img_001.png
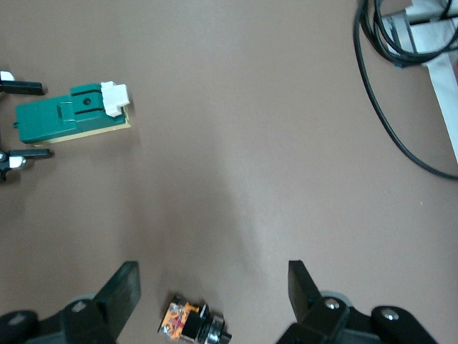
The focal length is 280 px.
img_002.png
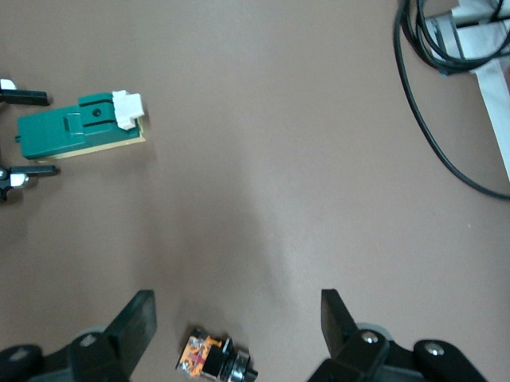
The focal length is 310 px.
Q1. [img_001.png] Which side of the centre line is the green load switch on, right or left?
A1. left

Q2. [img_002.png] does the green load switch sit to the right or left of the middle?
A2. left

